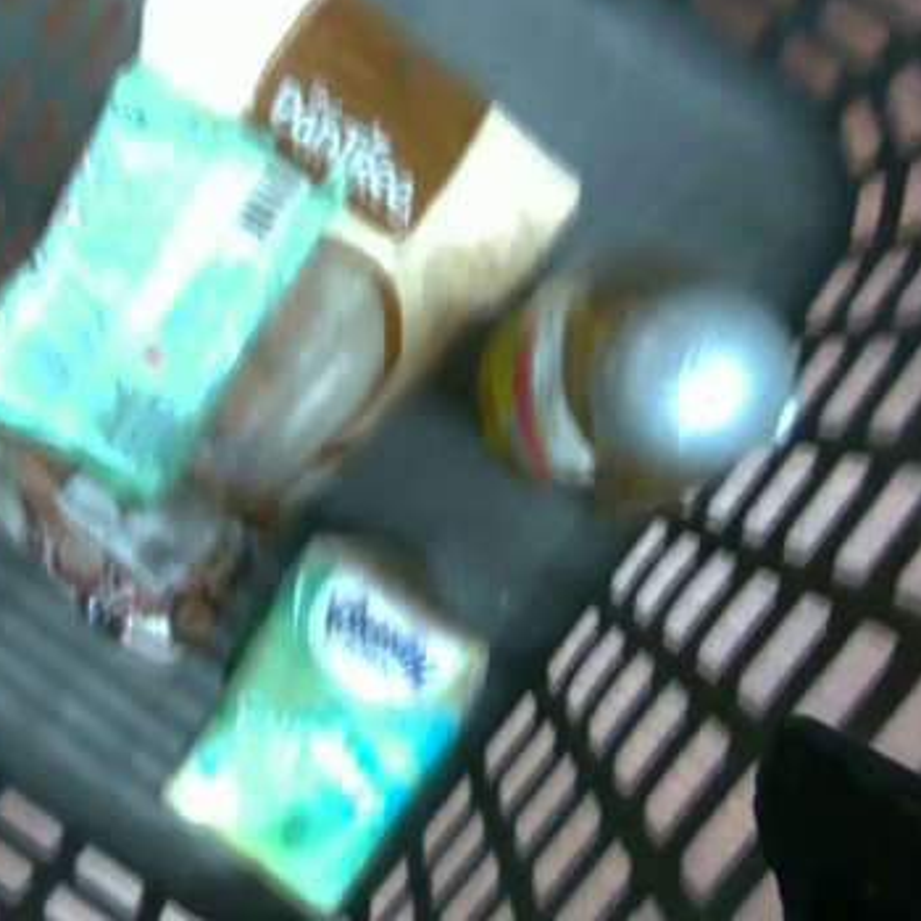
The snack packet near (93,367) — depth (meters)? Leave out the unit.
0.250
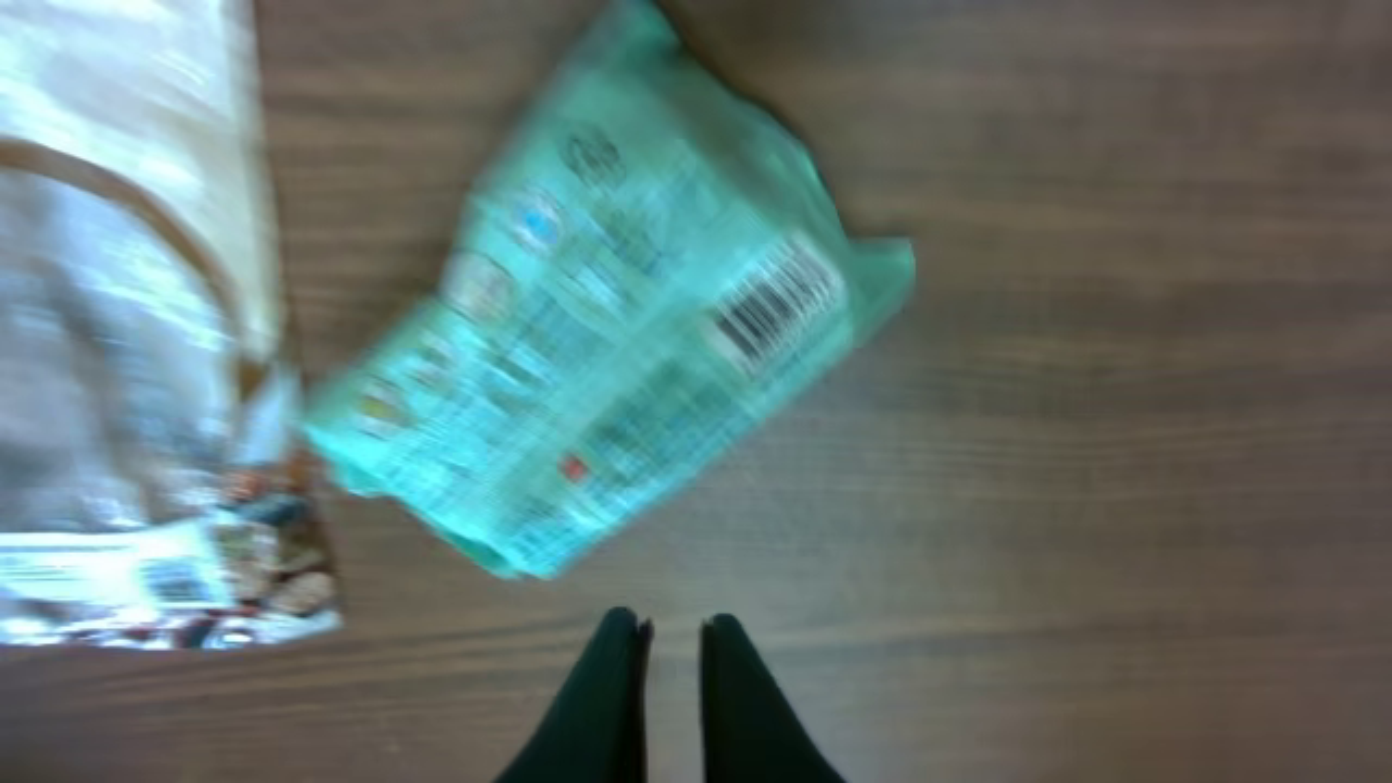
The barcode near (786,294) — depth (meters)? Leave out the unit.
0.134
